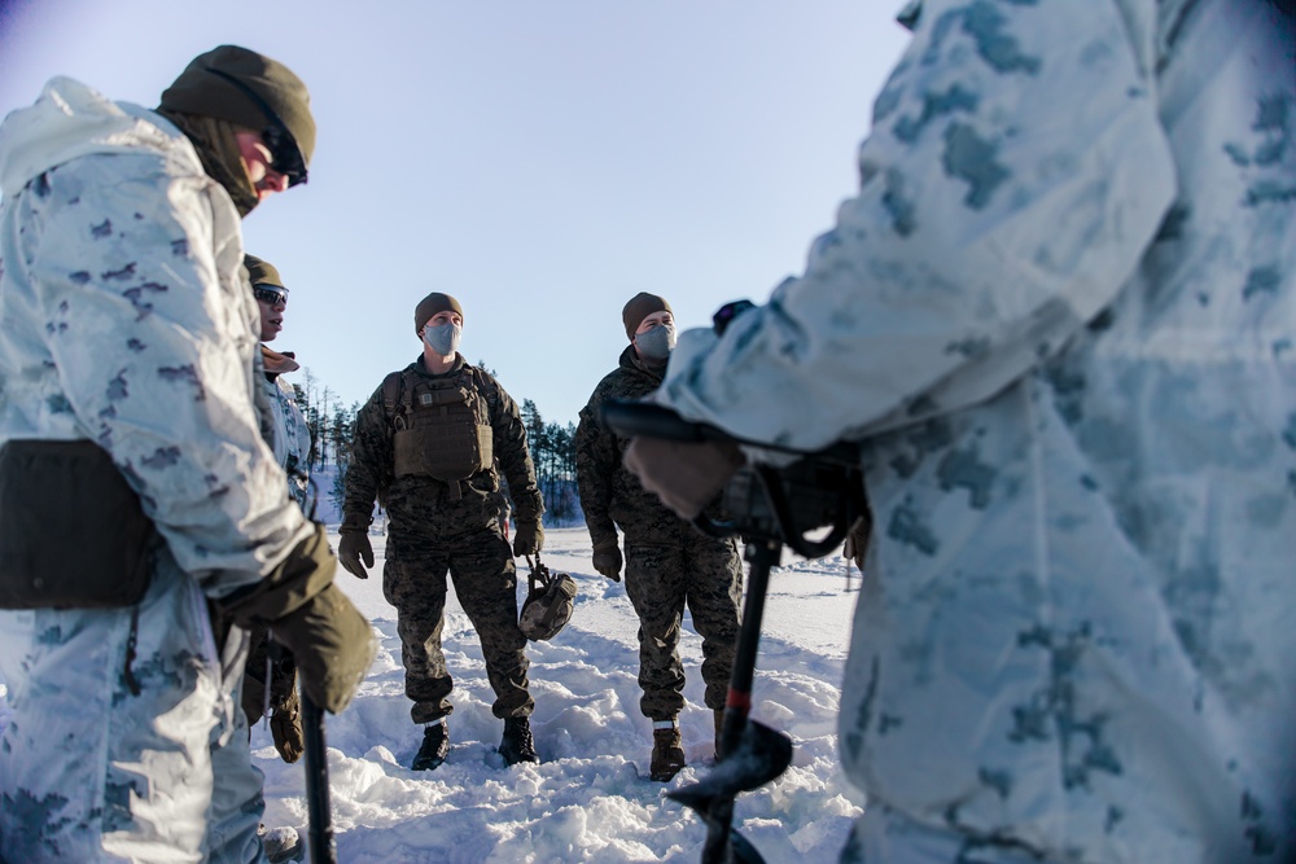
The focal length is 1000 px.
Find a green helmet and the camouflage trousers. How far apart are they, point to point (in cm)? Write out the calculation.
Green helmet: at (546, 604), depth ≈ 360.7 cm
Camouflage trousers: at (481, 606), depth ≈ 379.3 cm
Offset across the image ≈ 26.8 cm
Depth offset = 379.3 - 360.7 = 18.6 cm
Total distance = √(offset across the image² + depth offset²) = √(26.8² + 18.6²) = 32.6 cm
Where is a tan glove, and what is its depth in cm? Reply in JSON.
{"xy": [310, 622], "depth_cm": 173.0}
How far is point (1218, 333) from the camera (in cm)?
131.0
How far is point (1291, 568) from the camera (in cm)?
131.7
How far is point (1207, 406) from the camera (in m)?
1.302
